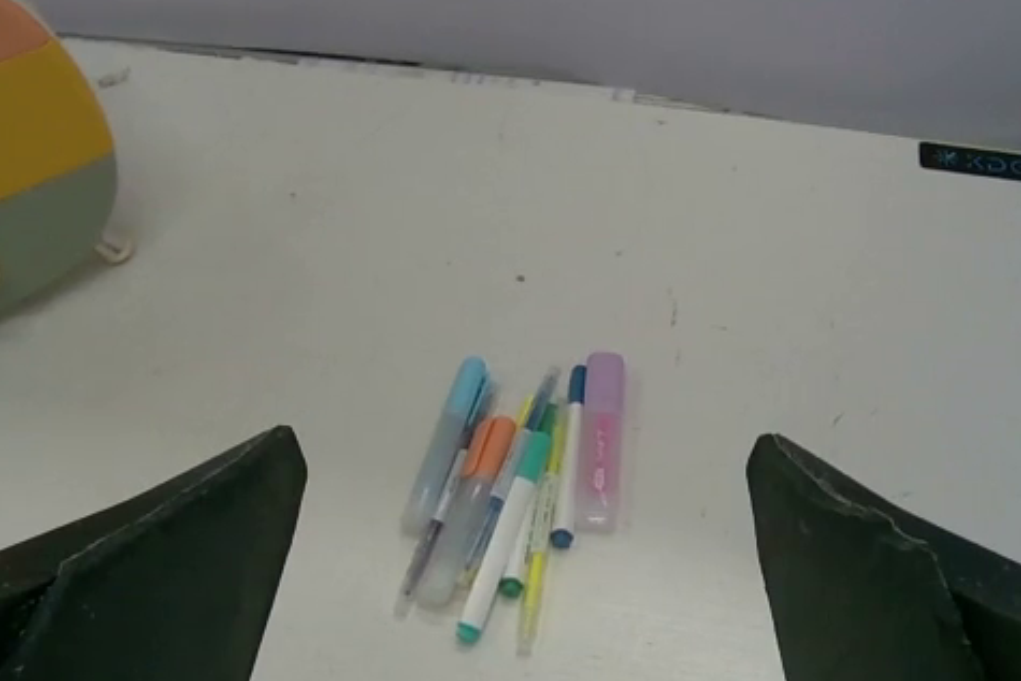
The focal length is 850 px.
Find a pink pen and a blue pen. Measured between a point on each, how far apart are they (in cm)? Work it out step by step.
Pink pen: at (605, 398), depth ≈ 52.4 cm
Blue pen: at (469, 383), depth ≈ 52.4 cm
Offset across the image ≈ 8.5 cm
Depth offset = 52.4 - 52.4 = 0.0 cm
Straight-line distance = √(offset across the image² + depth offset²) = √(8.5² + 0.0²) = 8.5 cm
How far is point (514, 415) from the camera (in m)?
0.527
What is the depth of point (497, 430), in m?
0.501
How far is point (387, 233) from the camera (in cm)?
63.2
